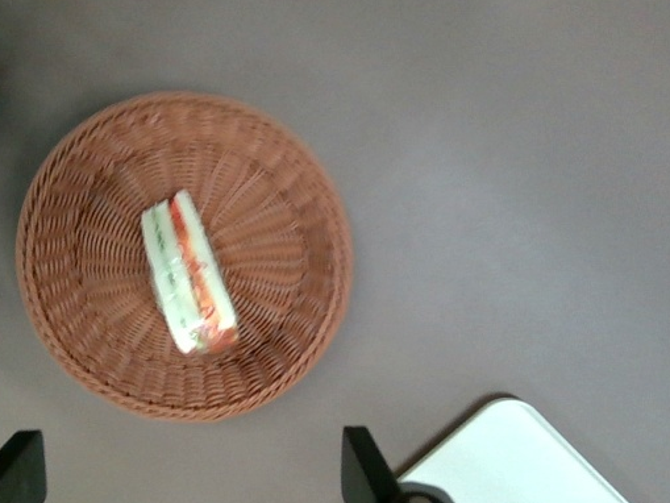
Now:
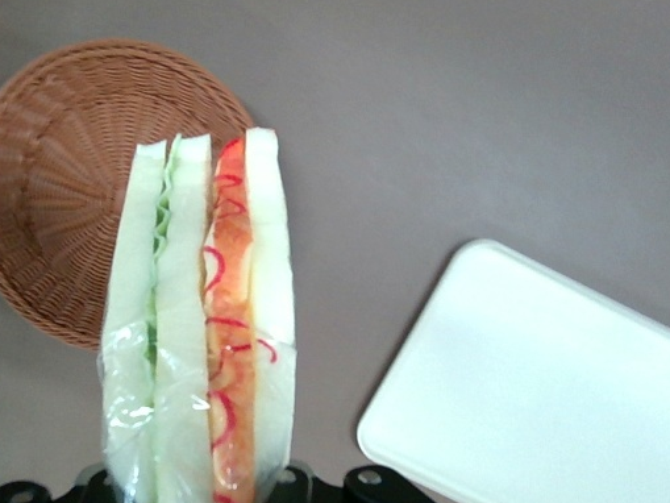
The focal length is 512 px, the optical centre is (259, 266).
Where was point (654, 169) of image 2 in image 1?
out of view
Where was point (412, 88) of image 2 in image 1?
[506, 236]
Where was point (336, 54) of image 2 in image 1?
[446, 179]
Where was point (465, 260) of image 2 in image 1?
[496, 411]
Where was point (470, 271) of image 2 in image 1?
[496, 421]
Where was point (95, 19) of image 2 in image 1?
[214, 59]
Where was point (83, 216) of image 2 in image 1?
[138, 259]
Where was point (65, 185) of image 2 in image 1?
[128, 221]
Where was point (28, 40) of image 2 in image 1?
[134, 56]
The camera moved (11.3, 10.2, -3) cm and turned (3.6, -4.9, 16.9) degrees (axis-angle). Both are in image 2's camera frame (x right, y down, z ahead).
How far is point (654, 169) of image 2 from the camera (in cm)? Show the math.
Match in image 1: out of view, so can't triangulate
Depth by eye ≈ 50.1 cm
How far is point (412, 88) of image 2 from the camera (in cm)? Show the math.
Match in image 1: (506, 236)
Lens distortion: small
With the camera's turn undone = (506, 236) rotated by (-3.6, 4.9, -16.9) degrees = (544, 187)
Disparity in x = 544 - 412 = 132 px
Pixels from centre = 544 - 259 = 285 px
Depth = (focal length · move right - pixels from centre · move ahead) / disparity = (512 · 11.3 - 285 · (-3)) / 132 = (5785.6 - (-855)) / 132 = 6640.6 / 132 = 50.3 cm
